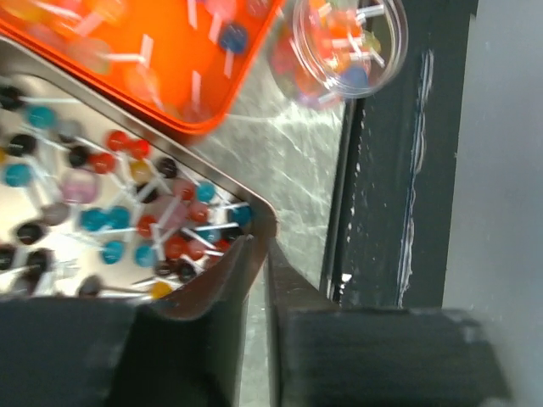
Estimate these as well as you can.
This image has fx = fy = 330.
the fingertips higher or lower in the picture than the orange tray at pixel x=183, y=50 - lower
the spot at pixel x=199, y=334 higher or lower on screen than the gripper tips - lower
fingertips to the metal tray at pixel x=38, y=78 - 172 mm
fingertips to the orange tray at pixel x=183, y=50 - 160 mm
